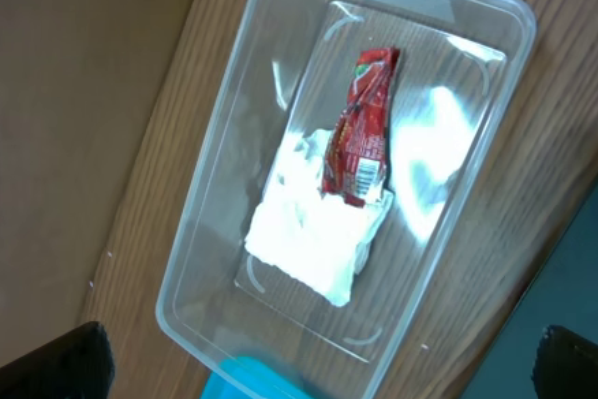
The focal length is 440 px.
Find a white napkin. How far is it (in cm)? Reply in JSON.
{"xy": [311, 232], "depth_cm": 40.3}
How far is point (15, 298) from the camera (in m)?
0.44
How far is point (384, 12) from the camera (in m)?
0.37
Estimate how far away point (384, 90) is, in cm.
36.5
